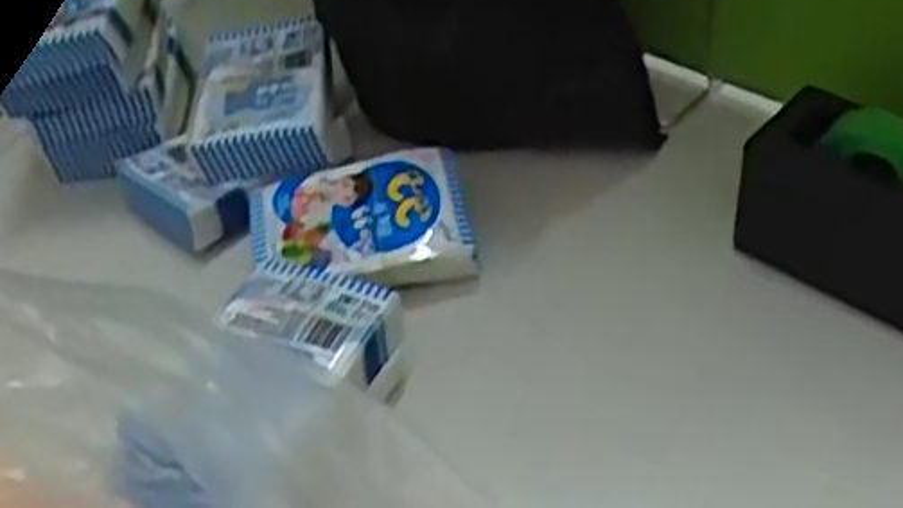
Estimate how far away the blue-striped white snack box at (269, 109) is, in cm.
58.8
